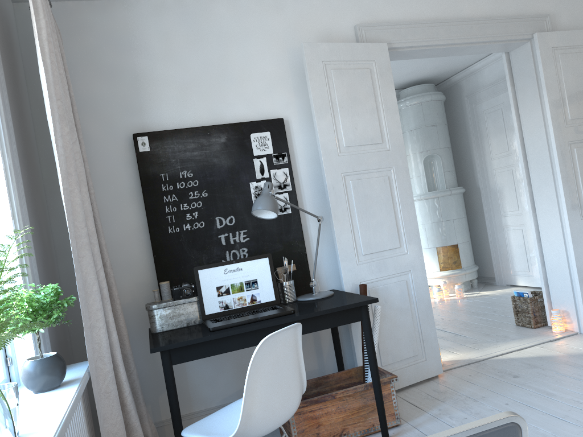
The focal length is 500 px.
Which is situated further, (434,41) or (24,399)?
(434,41)

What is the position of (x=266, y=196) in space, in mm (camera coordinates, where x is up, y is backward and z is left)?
(173, -2757, 135)

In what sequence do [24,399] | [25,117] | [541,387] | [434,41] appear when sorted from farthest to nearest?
[434,41]
[541,387]
[25,117]
[24,399]

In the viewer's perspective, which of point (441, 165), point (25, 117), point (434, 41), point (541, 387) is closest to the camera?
point (25, 117)

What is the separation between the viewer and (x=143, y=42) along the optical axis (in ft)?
10.2

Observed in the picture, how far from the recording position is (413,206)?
3496 millimetres

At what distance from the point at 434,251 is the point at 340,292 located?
3.77m

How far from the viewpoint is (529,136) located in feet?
13.4

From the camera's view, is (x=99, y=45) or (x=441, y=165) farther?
(x=441, y=165)

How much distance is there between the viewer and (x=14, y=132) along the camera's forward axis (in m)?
2.39

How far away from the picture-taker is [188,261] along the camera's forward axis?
307cm

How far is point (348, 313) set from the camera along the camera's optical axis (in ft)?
8.64

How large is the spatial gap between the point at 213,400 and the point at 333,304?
1081 millimetres

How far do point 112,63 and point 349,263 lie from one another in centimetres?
192

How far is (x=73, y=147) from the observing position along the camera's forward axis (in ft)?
7.56

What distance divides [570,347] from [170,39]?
348cm

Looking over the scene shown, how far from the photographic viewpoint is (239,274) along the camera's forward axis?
282cm

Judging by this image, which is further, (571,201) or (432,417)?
(571,201)

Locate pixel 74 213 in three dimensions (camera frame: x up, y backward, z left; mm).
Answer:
(62, -2208, 948)

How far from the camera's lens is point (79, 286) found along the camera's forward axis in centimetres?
211

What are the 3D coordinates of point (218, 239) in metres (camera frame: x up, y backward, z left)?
(-0.07, -3.13, 0.45)

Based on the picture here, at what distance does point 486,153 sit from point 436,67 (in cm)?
125

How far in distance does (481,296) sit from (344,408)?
3871mm
